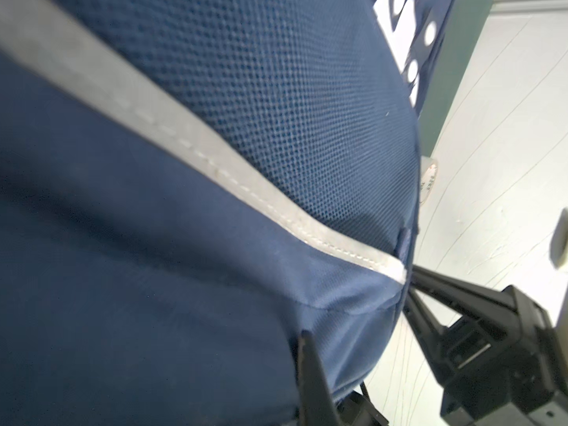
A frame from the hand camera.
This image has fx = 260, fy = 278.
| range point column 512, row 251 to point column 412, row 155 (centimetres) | 54.7 |
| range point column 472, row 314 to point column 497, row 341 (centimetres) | 2.0 |
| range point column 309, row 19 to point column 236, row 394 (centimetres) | 8.8 |
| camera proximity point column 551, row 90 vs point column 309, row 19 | point column 309, row 19 |
